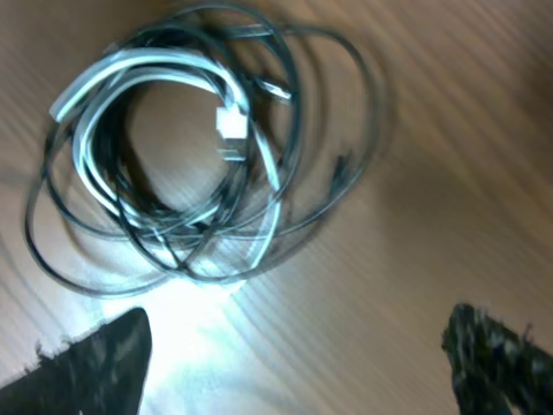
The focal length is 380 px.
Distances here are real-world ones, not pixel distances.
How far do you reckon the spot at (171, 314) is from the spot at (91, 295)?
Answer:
about 0.060 m
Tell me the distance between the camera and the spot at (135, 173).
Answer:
about 0.264 m
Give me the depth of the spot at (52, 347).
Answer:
about 0.277 m
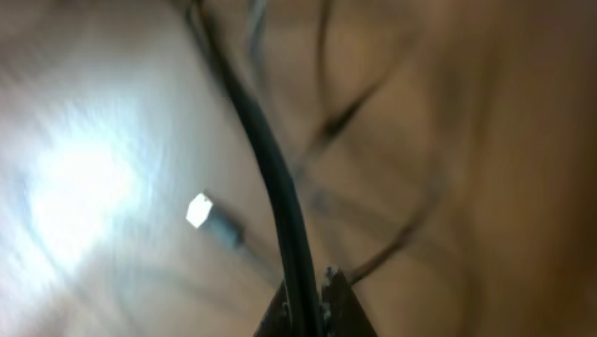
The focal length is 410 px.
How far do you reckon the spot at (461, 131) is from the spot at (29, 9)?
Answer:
about 0.313 m
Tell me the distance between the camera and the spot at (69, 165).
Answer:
about 0.295 m
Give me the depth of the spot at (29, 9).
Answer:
about 0.269 m
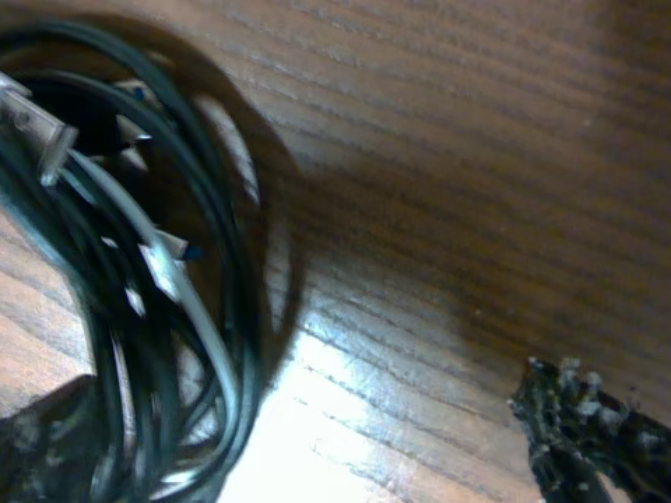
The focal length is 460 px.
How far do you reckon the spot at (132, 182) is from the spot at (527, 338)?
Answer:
about 0.095 m
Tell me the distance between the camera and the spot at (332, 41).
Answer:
about 0.092 m
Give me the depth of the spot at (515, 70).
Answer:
about 0.089 m
